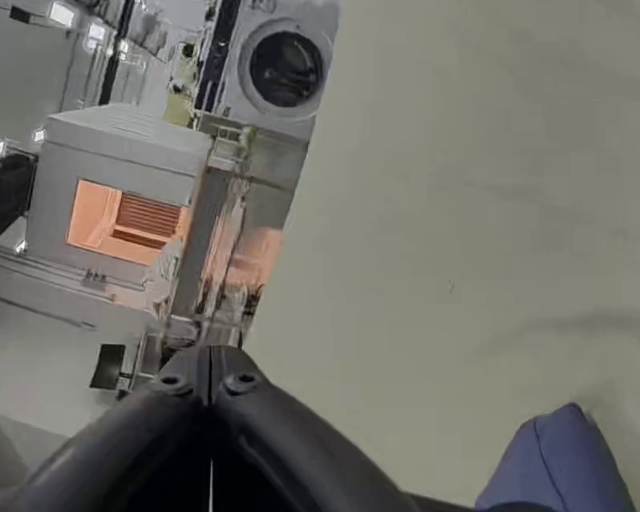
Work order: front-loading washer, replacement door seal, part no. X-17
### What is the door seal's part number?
X-17

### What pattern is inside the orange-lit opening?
Parallel slats or stripes

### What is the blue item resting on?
The blue item is on the large pale greenish surface.

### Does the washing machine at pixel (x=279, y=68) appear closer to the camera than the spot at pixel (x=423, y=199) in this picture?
no

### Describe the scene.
A tilted view over a black gripper shows a large, plain pale greenish surface filling the right side, with a piece of blue fabric at the lower right. On the left is a cluttered indoor space with a big grey box-like unit that has an orange-lit opening. A white front-loading machine with a round dark door stands near the top.

